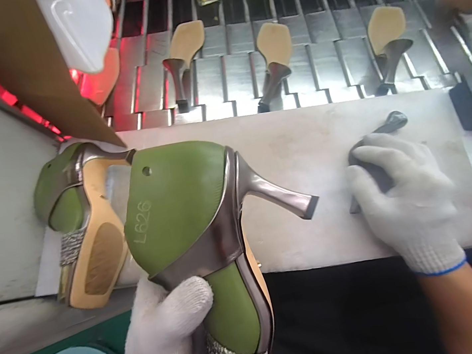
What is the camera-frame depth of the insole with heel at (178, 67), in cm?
47.4
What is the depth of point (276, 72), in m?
0.42
